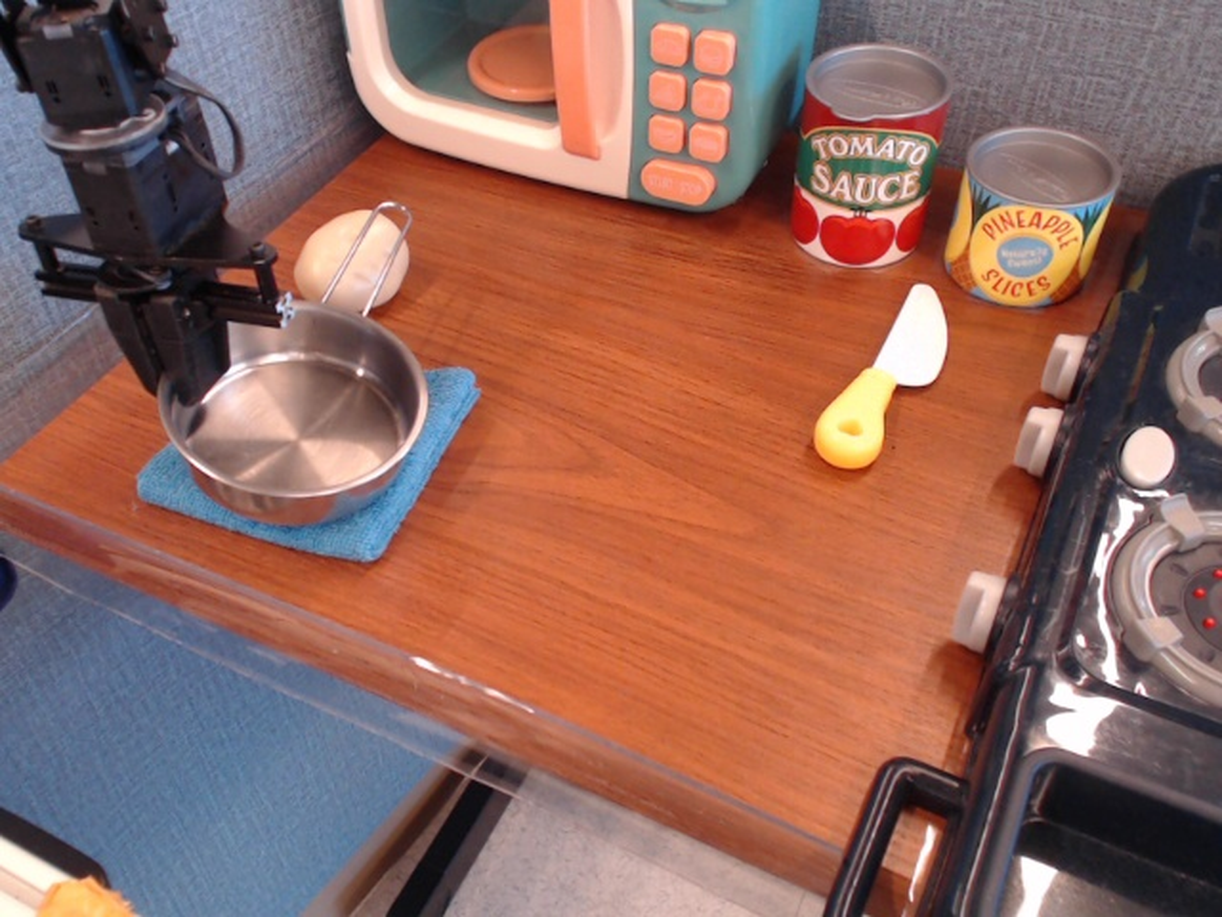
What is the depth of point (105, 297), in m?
0.420
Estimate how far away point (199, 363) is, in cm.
43.0
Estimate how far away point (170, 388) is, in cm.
45.3
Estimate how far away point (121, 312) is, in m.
0.423
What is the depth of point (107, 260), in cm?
42.6
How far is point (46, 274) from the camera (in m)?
0.435
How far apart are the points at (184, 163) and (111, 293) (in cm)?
5.4
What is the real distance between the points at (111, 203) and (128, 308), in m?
0.043
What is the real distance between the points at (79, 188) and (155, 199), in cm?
2.5
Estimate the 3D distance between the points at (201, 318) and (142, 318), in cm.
2.6
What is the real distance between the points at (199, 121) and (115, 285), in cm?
6.6
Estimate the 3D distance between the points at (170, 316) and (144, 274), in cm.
2.8
